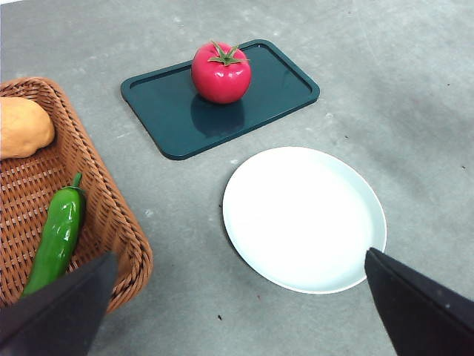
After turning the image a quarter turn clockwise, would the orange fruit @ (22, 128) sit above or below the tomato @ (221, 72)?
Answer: above
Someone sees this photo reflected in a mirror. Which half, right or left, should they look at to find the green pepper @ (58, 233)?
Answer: right
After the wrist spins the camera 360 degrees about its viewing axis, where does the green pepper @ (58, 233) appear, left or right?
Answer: left
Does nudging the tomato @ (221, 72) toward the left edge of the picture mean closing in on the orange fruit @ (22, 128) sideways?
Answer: yes
